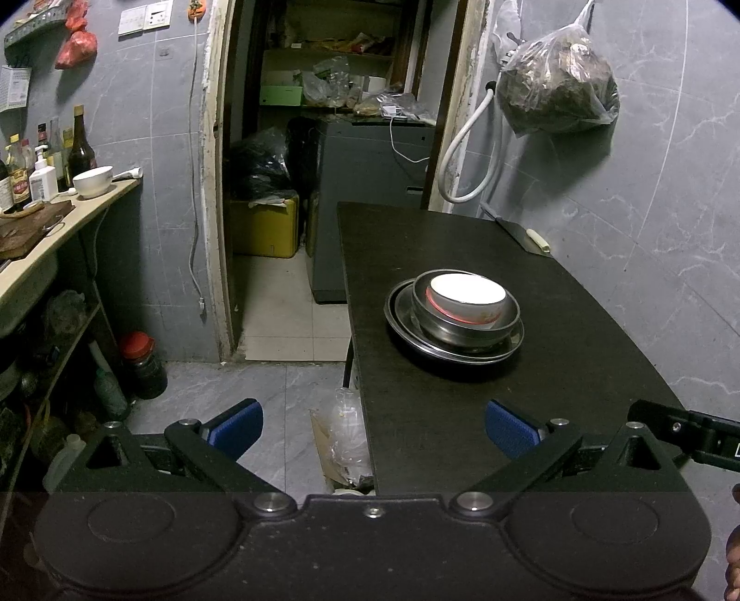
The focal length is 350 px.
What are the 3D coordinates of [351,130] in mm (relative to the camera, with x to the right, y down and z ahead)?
(-90, -735, 1209)

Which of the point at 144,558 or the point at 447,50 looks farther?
the point at 447,50

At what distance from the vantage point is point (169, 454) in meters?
0.079

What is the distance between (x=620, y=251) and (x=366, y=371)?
1.732 ft

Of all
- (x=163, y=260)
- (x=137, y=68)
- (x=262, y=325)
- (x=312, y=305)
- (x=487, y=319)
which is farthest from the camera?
(x=312, y=305)

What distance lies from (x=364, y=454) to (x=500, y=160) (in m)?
0.899

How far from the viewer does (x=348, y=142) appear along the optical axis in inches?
48.64

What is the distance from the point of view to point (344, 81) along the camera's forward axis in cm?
179.4

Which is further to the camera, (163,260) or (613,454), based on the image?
(163,260)

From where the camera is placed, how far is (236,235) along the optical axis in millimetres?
1845

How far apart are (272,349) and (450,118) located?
3.664ft

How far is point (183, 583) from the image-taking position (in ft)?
0.107

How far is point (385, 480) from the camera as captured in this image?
0.255m

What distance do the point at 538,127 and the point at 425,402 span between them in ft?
2.100

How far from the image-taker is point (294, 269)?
76.59 inches

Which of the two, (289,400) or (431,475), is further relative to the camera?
(289,400)

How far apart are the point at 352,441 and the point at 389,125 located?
1157 mm

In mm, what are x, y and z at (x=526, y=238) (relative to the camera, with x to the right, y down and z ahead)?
(372, -194, 770)

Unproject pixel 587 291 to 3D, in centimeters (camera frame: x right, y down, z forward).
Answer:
(43.5, -5.4, 60.7)

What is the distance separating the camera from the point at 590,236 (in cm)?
59.7

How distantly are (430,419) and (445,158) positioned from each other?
75.6cm

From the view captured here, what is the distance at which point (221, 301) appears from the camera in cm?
114.9

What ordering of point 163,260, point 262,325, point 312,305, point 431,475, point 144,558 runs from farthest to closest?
point 312,305 → point 262,325 → point 163,260 → point 431,475 → point 144,558
